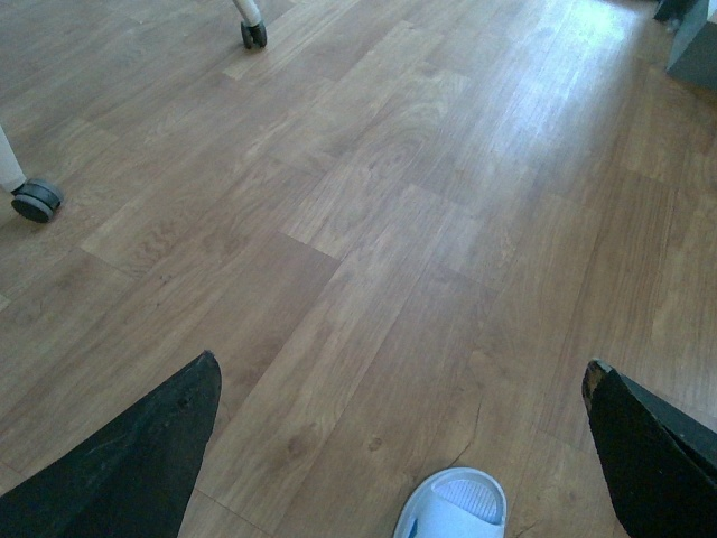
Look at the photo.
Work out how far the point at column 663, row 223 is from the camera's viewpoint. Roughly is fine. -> Approx. 75 cm.
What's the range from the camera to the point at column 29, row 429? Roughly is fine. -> Approx. 50 cm.
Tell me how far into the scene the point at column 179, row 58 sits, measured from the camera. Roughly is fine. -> Approx. 90 cm.
